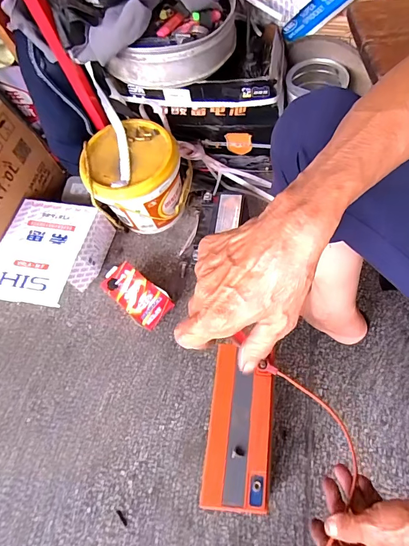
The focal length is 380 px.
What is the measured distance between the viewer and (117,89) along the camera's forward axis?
0.708 m

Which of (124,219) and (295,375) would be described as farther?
(124,219)

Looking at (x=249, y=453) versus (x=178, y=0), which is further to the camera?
(x=178, y=0)

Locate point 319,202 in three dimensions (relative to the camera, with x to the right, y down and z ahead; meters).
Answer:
(0.080, -0.050, 0.246)

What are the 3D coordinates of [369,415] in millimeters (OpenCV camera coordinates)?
(269, 222, 606)

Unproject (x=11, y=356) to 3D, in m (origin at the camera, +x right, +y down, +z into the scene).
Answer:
(-0.333, 0.138, 0.757)

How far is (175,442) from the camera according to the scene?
64.9cm

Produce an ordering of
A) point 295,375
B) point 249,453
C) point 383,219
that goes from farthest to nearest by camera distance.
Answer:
point 295,375
point 249,453
point 383,219

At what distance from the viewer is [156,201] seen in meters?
0.716

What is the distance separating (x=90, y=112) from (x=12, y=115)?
14.3 centimetres

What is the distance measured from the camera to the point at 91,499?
2.104 ft

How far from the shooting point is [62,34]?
0.547 metres

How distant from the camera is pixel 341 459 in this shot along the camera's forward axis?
0.591m

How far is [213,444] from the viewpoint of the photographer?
492mm

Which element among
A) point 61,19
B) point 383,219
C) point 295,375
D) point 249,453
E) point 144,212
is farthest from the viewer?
point 144,212

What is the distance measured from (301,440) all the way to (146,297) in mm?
343

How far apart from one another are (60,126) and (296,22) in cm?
48.8

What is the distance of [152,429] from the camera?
66.3 cm

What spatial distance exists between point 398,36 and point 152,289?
53.7cm

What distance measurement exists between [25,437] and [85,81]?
23.34 inches

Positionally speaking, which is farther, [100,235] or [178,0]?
[100,235]

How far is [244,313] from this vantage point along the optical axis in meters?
0.263

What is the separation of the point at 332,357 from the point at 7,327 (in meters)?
0.596
